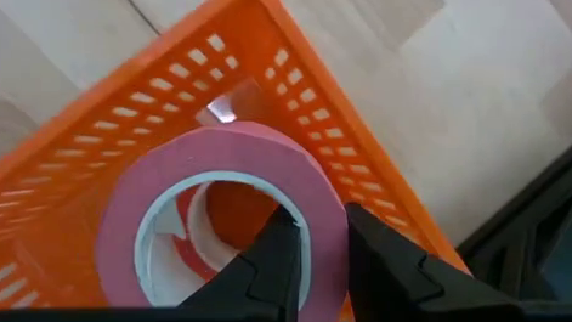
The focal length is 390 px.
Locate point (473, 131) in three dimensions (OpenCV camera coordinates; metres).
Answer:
(0.077, -0.012, 0.161)

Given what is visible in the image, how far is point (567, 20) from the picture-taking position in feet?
0.51

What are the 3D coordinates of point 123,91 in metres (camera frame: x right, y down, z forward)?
(-0.042, -0.018, 0.104)

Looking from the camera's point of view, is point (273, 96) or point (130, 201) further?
point (273, 96)

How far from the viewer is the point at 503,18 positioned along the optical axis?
0.507 ft

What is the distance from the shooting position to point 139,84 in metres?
0.11

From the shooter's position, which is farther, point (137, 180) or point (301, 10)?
point (301, 10)

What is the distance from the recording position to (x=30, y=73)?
157mm

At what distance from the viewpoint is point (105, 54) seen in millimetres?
156

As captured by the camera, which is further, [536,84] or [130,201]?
[536,84]

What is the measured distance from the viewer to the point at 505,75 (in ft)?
0.52

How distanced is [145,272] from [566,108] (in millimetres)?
169

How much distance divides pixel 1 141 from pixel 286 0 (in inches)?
5.00

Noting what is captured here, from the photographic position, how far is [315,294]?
94 millimetres

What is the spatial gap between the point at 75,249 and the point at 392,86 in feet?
0.47

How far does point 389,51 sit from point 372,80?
0.01 metres

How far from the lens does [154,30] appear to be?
0.15 meters

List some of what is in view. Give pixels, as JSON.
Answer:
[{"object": "pink tape roll", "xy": [222, 227]}]
